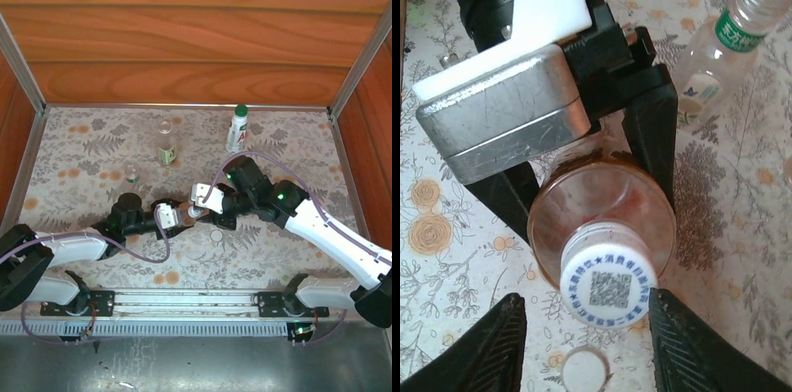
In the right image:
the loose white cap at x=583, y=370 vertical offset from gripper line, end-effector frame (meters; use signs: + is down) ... 0.190
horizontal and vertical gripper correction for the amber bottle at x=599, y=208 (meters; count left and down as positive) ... (-0.006, -0.010)
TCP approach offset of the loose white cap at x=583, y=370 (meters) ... 0.110
